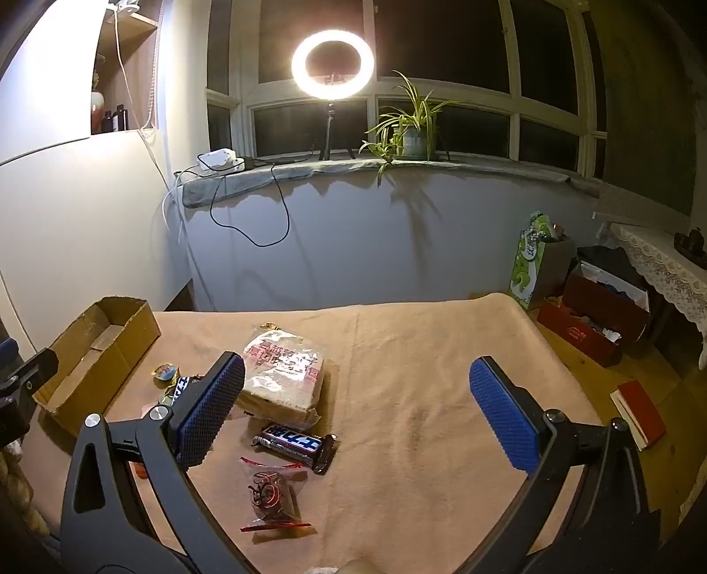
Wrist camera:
Comparing how far the point at (x=158, y=299) and the point at (x=366, y=433) are from the camera, the nearer is the point at (x=366, y=433).
Measured in 3D, the distance from the point at (x=471, y=342) to the point at (x=191, y=403) is thirty-five centimetres.
Of the point at (x=191, y=403) and the point at (x=333, y=219), the one nearer the lens is the point at (x=191, y=403).
Checking the point at (x=519, y=266) against the point at (x=471, y=342), the farther from the camera turns out to be the point at (x=519, y=266).
The estimated depth of the point at (x=327, y=248) from the camera is eighty-one centimetres.
